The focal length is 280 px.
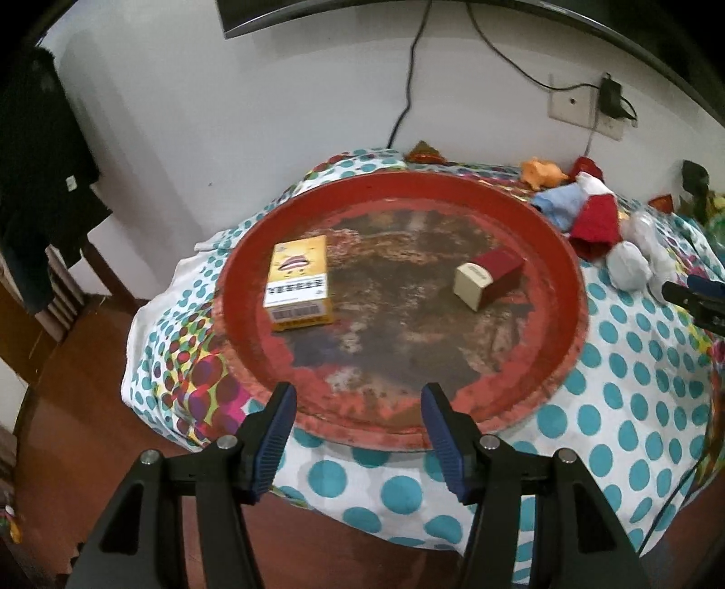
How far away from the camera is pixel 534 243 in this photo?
0.245m

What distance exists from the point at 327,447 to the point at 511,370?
5.38 inches

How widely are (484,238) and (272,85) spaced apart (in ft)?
1.524

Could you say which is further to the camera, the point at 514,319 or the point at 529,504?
the point at 514,319

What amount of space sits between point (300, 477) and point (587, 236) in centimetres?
34.8

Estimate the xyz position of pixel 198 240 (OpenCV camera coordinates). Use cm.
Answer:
(-49.3, -22.4, 74.1)

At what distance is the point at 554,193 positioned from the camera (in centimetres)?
26.0

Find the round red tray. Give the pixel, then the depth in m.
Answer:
[568,255], 0.191 m

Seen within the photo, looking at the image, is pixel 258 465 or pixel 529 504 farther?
pixel 529 504

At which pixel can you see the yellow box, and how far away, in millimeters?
(299, 283), 217 millimeters

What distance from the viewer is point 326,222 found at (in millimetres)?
330

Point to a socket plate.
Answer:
(572, 107)

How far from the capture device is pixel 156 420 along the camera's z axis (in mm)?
347

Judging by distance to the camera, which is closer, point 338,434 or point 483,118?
point 338,434

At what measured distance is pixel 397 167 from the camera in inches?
14.82

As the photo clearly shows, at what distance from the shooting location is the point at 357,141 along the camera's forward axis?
0.445 m

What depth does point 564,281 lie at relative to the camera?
194mm

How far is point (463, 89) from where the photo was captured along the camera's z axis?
32.2cm

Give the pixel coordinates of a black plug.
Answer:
(610, 93)

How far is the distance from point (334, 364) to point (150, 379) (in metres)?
0.377

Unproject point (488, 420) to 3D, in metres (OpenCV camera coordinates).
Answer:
(0.066, 0.054, 0.122)

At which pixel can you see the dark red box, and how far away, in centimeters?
[491,278], 19.6 centimeters
